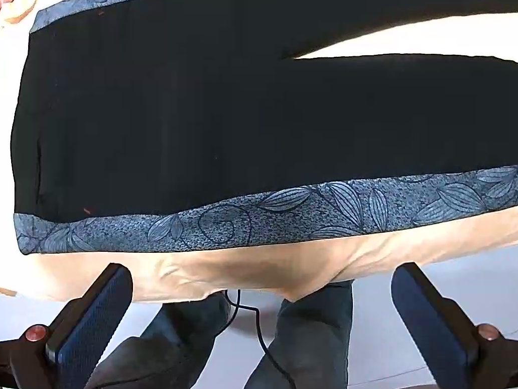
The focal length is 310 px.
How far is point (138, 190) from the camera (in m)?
0.275
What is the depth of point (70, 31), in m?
0.309
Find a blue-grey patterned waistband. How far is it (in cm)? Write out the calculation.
Location: (328, 210)
Endpoints: (309, 185), (315, 238)
Size in the image = √((315 − 309)² + (238 − 185)²) = 53 px
Physical size ≈ 4.7 cm
Distance = focal length × physical size / size in the image = 310 × 4.7 / 53 = 27.5 cm
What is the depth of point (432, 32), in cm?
26.2
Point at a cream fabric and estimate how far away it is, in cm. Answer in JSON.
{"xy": [289, 269], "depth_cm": 30.3}
